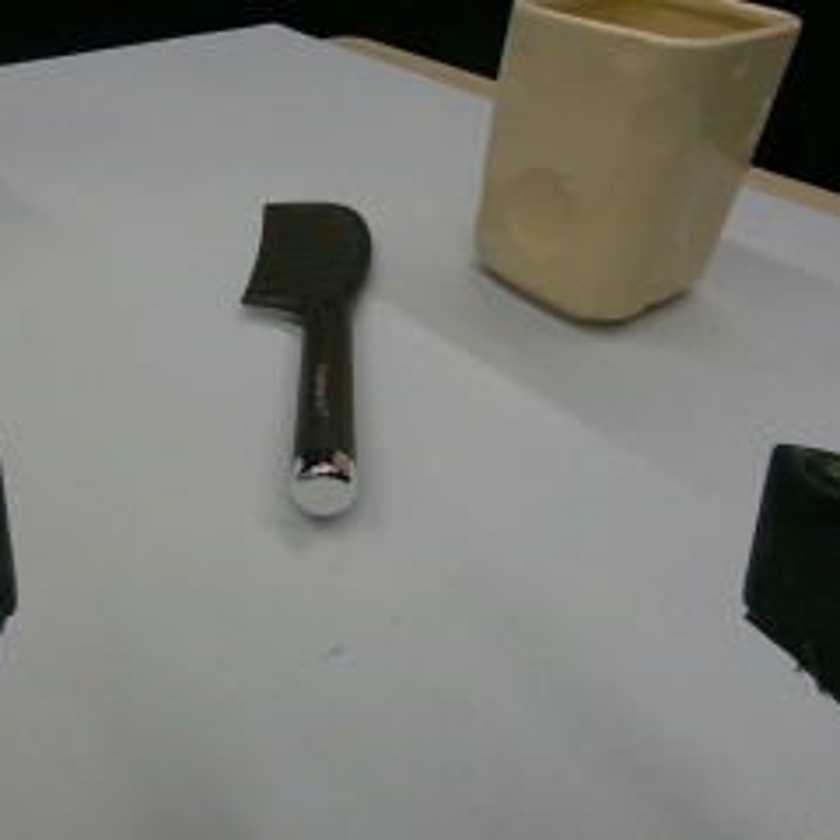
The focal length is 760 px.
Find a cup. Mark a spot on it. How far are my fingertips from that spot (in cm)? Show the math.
Where the fingertips would meet: pixel (373, 463), depth ≈ 11.2 cm
Cup: pixel (638, 85), depth ≈ 24.6 cm
Ahead = object depth - fingertip depth = 24.6 - 11.2 = 13.4 cm
Right of the fingertips ≈ 9.7 cm
Down from the fingertips ≈ -11.5 cm
Distance = √(ahead² + right² + down²) = √(13.4² + 9.7² + (-11.5)²) = 20.1 cm
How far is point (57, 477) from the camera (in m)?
0.24
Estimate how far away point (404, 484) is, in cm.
23.8
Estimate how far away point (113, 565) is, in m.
0.21
